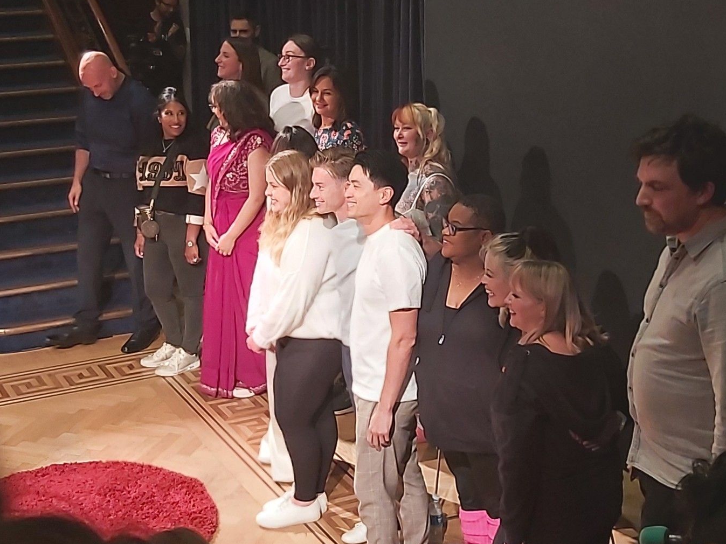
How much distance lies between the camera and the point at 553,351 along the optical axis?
3715 millimetres

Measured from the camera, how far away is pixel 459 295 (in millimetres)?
4211

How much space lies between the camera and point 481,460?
4.27 m

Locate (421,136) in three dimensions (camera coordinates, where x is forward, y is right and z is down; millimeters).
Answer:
(5538, 266, -614)

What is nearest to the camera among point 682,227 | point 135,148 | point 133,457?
point 682,227

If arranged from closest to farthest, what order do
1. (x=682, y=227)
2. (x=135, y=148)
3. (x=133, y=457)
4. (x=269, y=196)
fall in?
(x=682, y=227), (x=269, y=196), (x=133, y=457), (x=135, y=148)

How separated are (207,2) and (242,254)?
3449mm

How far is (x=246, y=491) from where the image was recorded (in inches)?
215

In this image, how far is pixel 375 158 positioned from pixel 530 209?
174 cm

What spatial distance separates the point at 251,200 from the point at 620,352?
1.94m

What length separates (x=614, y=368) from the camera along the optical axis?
382 centimetres

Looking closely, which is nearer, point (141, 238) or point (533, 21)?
point (533, 21)

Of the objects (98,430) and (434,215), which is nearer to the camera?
(434,215)

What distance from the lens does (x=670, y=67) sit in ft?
15.9

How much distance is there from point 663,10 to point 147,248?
10.5 ft

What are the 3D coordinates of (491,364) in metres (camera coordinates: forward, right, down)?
(4.12, 0.43, 0.31)

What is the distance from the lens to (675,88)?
484cm

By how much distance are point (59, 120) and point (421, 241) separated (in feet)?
16.0

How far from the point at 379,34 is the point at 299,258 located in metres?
2.56

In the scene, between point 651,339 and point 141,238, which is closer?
point 651,339

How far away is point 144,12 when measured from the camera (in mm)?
10142

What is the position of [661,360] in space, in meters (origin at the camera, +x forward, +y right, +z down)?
(3.59, 0.88, 0.26)

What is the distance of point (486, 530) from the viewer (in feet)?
14.4
